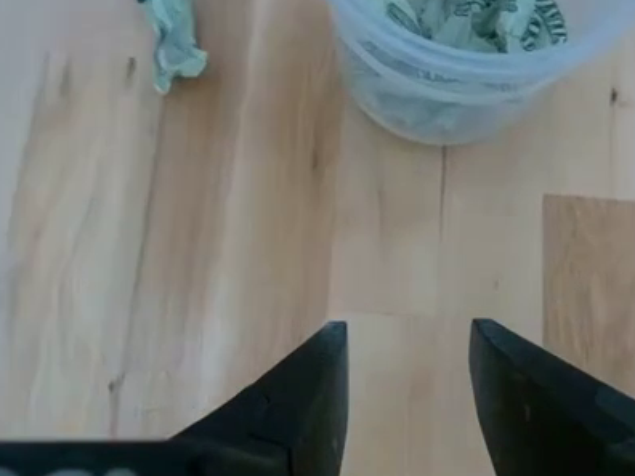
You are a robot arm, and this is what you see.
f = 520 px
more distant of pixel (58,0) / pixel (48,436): pixel (58,0)
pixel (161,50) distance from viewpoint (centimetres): 22.8
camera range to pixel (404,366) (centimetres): 20.0
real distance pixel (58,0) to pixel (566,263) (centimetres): 25.1
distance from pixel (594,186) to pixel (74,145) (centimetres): 22.1
